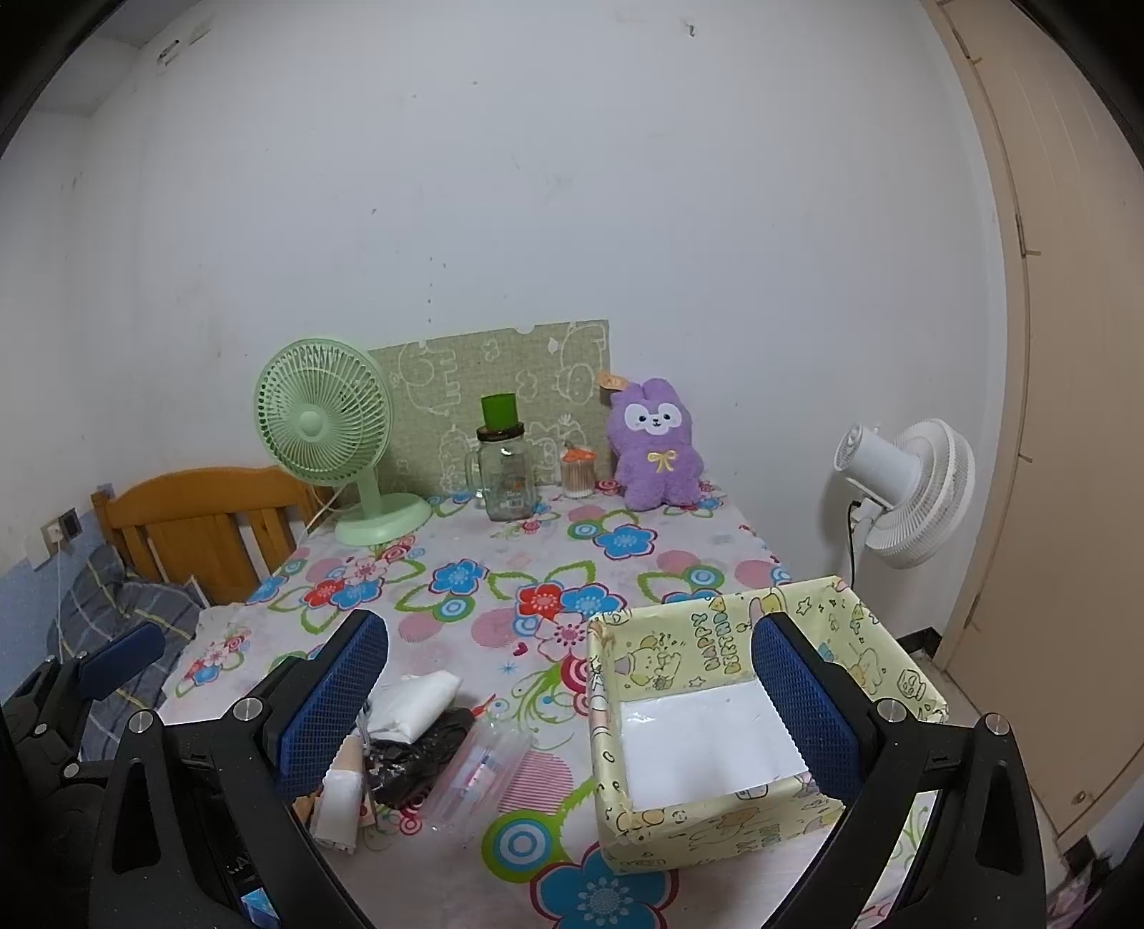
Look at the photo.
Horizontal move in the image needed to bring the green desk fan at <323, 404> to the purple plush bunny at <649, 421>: right.
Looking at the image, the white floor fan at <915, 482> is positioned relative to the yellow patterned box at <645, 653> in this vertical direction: up.
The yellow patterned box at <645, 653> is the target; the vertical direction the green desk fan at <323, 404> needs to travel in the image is down.
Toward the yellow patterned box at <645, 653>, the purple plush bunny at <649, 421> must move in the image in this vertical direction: down.
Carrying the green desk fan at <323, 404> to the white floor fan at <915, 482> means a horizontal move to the right in the frame.
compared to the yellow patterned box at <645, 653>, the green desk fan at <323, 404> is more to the left in this shot.
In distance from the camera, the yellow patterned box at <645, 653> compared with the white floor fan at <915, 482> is closer.
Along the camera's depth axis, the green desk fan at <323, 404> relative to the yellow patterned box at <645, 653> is farther.
